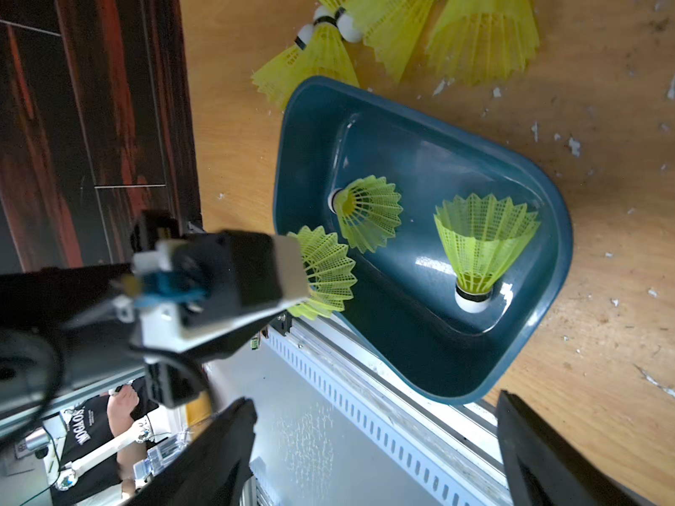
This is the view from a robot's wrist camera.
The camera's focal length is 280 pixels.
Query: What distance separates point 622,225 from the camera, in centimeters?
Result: Looks like 14.7 cm.
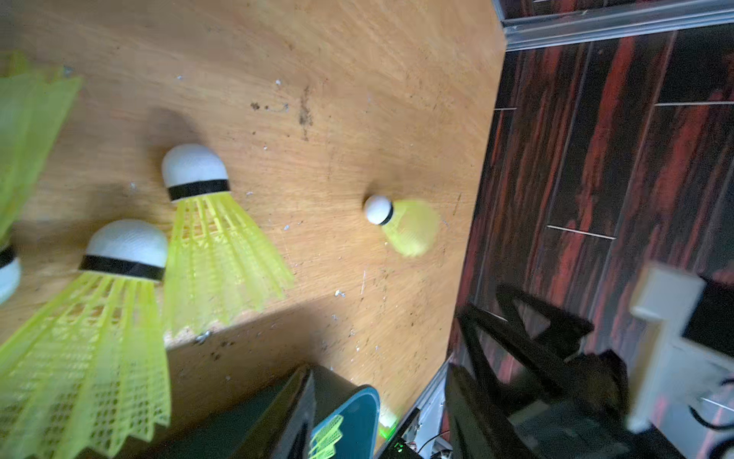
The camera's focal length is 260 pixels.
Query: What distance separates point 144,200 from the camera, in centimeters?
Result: Looks like 12.6 cm.
